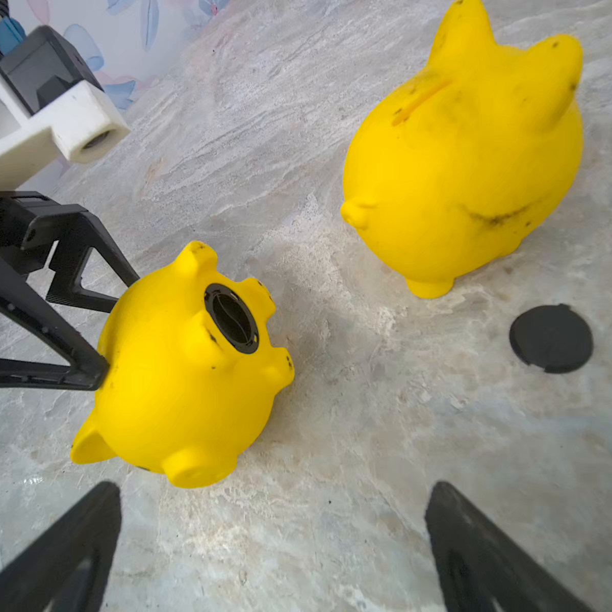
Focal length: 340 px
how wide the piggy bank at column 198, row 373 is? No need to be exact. 4 inches
